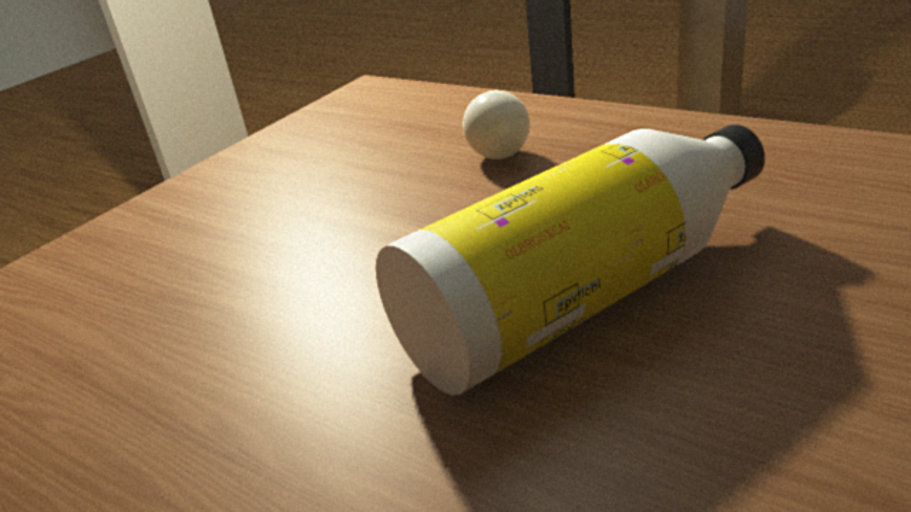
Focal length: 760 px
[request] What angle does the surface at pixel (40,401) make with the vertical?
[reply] 90°
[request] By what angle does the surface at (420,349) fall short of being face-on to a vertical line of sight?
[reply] 90°
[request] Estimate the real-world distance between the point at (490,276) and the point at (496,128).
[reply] 0.20 m
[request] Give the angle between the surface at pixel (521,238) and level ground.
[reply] 33°
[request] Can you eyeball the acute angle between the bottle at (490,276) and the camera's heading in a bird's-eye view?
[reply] 59°
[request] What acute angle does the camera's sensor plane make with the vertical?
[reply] 32°
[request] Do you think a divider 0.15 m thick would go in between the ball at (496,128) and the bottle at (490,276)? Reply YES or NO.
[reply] NO
